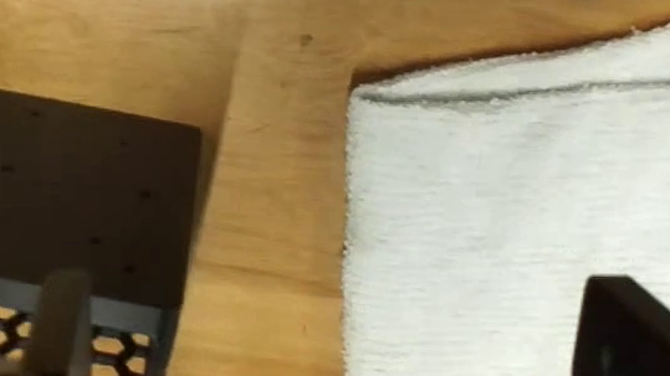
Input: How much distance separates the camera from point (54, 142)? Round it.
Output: about 0.33 meters
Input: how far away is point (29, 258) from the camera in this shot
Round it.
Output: about 0.26 meters
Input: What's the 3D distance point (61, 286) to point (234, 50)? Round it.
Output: about 0.23 meters
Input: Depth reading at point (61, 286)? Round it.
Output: about 0.14 meters
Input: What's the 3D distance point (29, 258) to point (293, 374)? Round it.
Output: about 0.20 meters
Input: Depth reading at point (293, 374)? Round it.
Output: about 0.44 meters
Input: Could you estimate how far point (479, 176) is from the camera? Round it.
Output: about 0.39 meters
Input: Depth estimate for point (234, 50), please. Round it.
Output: about 0.37 meters
